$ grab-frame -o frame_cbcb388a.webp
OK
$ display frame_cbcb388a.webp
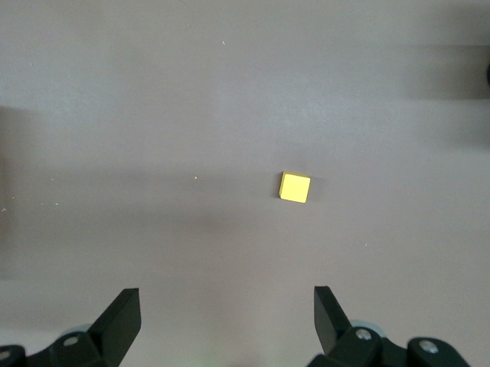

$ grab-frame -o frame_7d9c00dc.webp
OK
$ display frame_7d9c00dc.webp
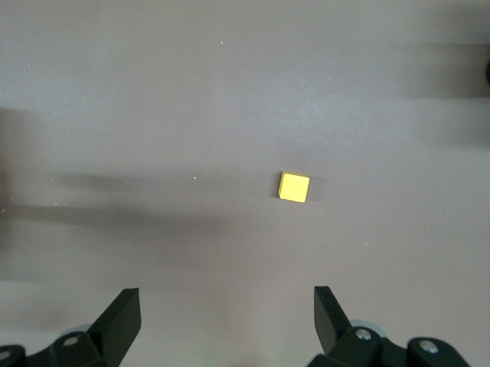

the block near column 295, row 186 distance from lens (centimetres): 57.3
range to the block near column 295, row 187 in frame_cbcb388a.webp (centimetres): 57.4
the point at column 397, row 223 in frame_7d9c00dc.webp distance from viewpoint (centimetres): 62.4
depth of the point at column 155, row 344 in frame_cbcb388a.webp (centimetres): 69.3
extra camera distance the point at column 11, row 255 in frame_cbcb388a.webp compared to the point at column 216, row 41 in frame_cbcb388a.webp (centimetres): 8.9
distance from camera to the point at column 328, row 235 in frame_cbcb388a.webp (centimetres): 63.5
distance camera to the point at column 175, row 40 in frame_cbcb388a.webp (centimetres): 58.2
